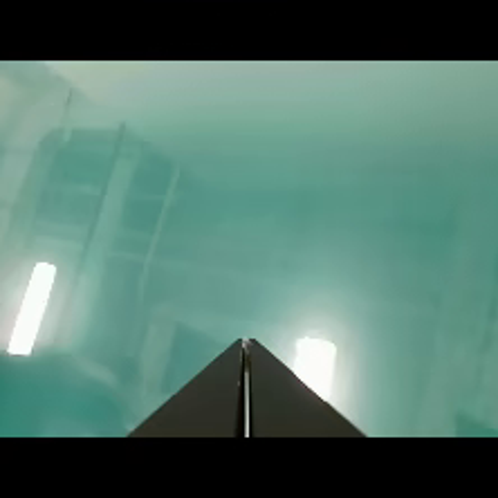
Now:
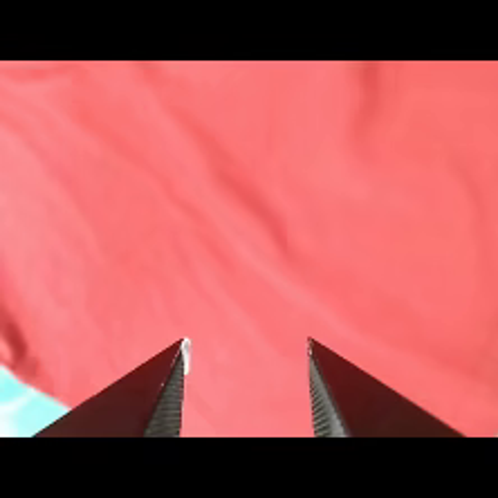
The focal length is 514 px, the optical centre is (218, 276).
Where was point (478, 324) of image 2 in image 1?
out of view
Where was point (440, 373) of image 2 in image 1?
out of view
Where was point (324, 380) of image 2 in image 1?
on the gripper
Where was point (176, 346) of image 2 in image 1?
on the gripper
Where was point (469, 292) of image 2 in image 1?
out of view
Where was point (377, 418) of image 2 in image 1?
on the gripper
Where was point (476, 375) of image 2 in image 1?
out of view
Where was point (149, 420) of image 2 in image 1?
on the gripper
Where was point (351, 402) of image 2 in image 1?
on the gripper
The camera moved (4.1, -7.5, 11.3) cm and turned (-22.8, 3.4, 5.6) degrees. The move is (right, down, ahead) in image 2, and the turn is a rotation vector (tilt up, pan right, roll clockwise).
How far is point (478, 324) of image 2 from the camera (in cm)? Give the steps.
In image 1: out of view, so can't triangulate
Depth by eye ≈ 29.0 cm
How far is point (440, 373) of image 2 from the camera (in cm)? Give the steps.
In image 1: out of view, so can't triangulate
Depth by eye ≈ 30.3 cm
